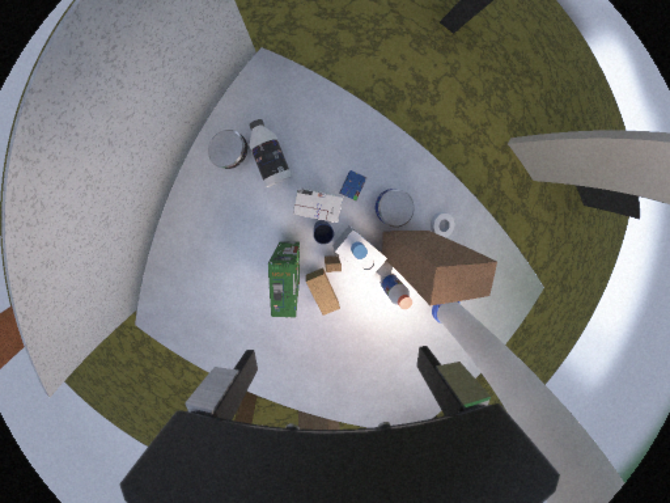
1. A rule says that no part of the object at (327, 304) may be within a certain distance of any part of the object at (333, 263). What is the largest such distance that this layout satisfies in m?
0.010 meters
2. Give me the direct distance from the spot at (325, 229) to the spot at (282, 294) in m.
0.190 meters
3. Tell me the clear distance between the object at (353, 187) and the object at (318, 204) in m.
0.013 meters
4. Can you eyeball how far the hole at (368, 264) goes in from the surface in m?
0.010 meters
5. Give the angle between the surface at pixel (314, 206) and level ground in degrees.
0°
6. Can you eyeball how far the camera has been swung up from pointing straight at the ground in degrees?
17°
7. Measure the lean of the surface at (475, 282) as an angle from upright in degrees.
90°
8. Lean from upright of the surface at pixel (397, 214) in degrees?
90°
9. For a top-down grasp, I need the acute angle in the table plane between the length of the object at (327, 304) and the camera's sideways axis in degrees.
68°
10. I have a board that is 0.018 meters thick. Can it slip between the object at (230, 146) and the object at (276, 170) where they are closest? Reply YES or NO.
NO
